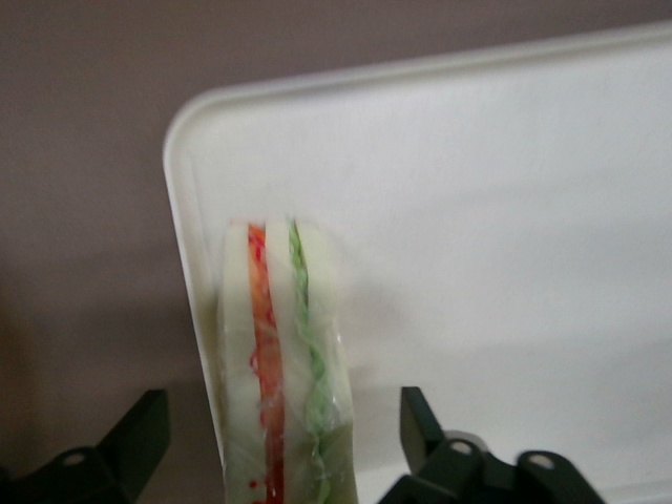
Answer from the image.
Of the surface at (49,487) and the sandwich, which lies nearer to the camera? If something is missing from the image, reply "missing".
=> The surface at (49,487) sits closer.
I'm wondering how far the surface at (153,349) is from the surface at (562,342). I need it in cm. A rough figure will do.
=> The distance is about 23 cm.
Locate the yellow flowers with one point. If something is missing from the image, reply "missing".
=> missing
